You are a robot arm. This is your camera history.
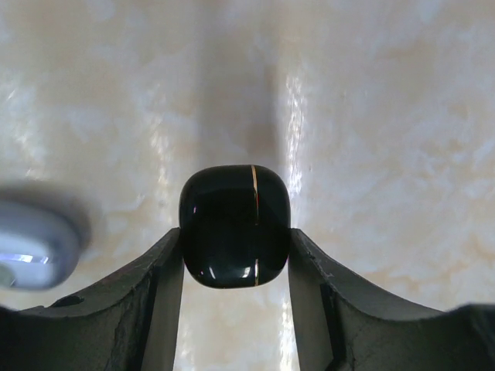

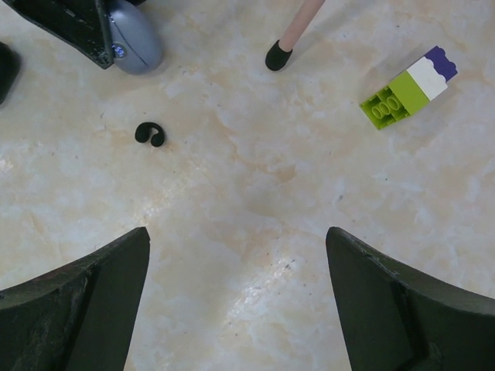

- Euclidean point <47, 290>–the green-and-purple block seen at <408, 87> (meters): 0.28
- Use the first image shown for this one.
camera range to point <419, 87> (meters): 0.17
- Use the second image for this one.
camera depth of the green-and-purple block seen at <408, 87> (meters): 0.26
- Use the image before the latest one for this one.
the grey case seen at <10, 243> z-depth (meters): 0.16
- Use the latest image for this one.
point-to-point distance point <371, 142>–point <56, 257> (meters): 0.32
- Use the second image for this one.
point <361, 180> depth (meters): 0.33
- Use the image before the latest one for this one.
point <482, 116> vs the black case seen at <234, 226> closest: black case seen at <234, 226>
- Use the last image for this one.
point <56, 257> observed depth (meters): 0.31
